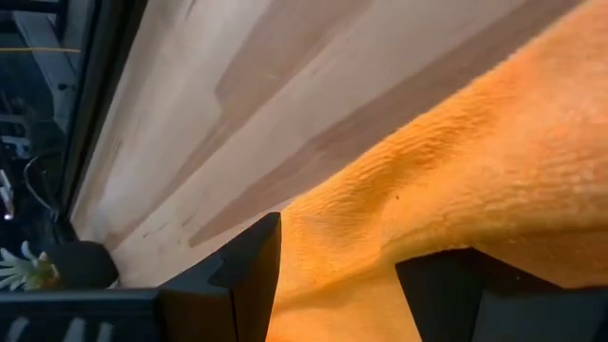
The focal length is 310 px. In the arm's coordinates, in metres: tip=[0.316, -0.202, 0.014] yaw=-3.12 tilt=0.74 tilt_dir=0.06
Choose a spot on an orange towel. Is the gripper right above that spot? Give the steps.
Orange towel: at (488, 174)
Spot straight below the gripper: (362, 209)
Offset right in the image ~ 0.039 m
Offset up in the image ~ 0.024 m
Image right, in the arm's axes = (cos(yaw), sin(yaw)) = (cos(-3.12), sin(-3.12)) = (-1.000, -0.022)
Image up, in the arm's axes = (-sin(yaw), cos(yaw)) = (0.022, -1.000)
Move = offset right * image right + offset up * image up = 0.039 * (-1.000, -0.022) + 0.024 * (0.022, -1.000) = (-0.038, -0.025) m
Target = tip + move = (0.316, -0.202) + (-0.038, -0.025) = (0.278, -0.227) m
Distance to move = sqrt((-0.038)**2 + (-0.025)**2) = 0.045 m
Lined up (within 0.02 m)? 0.045 >= 0.02, so no
